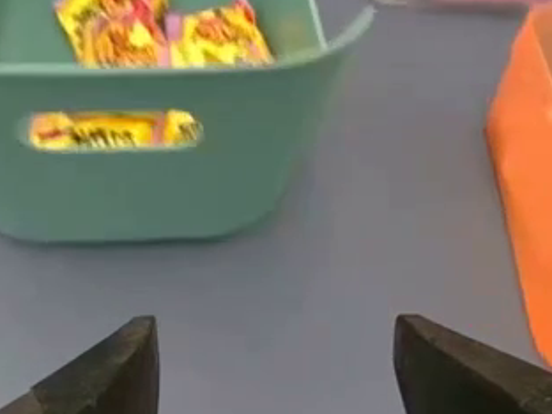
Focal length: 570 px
The spot at (508, 370) — depth?
A) 0.176 m
B) 0.082 m
C) 0.120 m
=> B
What's the distance from my viewpoint to the spot at (551, 13)?
A) 0.509 m
B) 0.188 m
C) 0.309 m
=> C
If I'm looking through this camera, how far away is the spot at (294, 138)?
A) 0.454 m
B) 0.216 m
=> B
Which has the larger distance to the camera, the spot at (450, 289) or the spot at (375, 149)?
A) the spot at (450, 289)
B) the spot at (375, 149)
=> B
Tell me the distance from the viewpoint to the spot at (308, 234).
A) 0.420 m
B) 0.286 m
C) 0.195 m
D) 0.616 m
=> B
